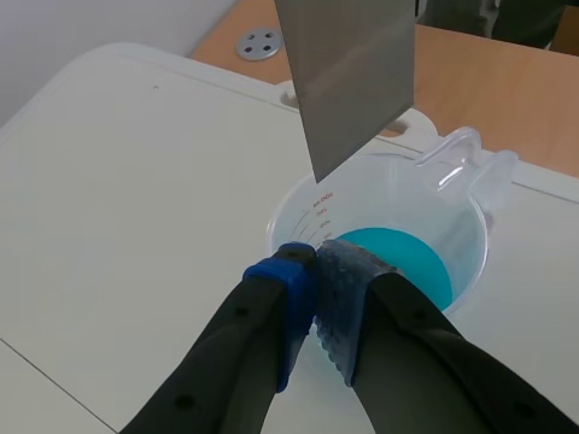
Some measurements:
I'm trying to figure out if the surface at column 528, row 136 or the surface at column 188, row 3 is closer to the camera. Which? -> surface at column 528, row 136
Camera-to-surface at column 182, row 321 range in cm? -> 29.6
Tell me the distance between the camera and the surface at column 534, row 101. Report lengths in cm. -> 62.0
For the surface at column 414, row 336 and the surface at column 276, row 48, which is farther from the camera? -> surface at column 276, row 48
